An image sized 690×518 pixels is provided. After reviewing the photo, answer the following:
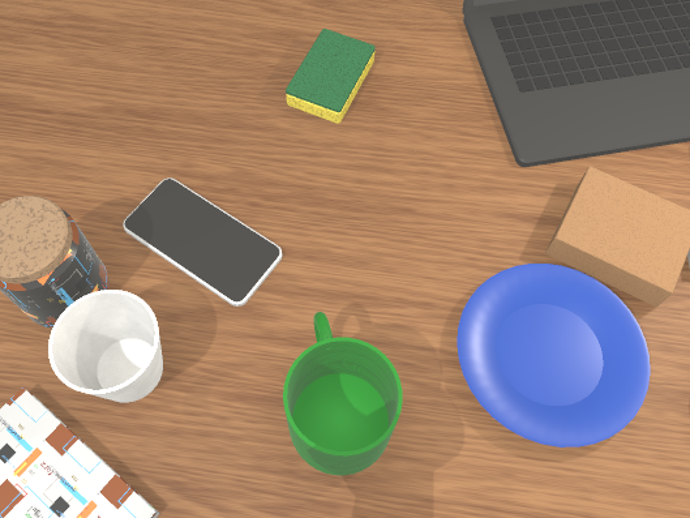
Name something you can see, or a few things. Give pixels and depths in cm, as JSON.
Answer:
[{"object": "cup", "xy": [107, 346], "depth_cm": 60.7}, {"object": "sponge", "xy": [330, 76], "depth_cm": 72.5}, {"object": "laptop", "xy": [605, 38], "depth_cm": 77.6}, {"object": "jar", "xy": [37, 257], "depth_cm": 52.6}]

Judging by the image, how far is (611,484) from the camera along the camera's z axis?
1.887 ft

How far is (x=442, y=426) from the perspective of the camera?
23.31 inches

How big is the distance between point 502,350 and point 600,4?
1.474ft

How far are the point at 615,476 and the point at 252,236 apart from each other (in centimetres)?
38.3

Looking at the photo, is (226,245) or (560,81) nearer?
(226,245)

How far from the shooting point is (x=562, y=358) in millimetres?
618

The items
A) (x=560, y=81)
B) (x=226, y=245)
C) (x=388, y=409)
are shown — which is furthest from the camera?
(x=560, y=81)

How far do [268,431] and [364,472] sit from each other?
0.089 metres

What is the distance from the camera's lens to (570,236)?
637 mm

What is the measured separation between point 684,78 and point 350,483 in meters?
0.563

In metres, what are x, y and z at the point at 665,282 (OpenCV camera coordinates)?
(0.288, 0.021, 0.619)

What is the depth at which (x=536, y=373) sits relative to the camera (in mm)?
611

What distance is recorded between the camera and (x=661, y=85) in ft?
2.455

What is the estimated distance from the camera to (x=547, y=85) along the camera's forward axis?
2.437 feet

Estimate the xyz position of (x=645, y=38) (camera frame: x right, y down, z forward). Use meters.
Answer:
(0.340, -0.250, 0.776)

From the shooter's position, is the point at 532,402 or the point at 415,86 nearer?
the point at 532,402

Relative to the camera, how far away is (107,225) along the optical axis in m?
0.668
